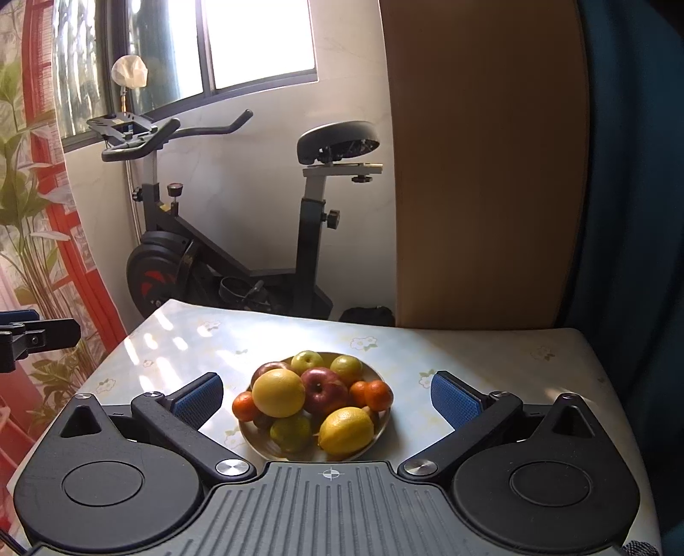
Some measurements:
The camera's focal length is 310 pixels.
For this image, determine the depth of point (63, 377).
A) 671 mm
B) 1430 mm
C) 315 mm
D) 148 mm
A) 671 mm
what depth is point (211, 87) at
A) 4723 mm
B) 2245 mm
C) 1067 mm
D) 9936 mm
C) 1067 mm
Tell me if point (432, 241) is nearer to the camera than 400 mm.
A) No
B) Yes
A) No
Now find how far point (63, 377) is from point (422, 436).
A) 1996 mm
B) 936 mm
B) 936 mm
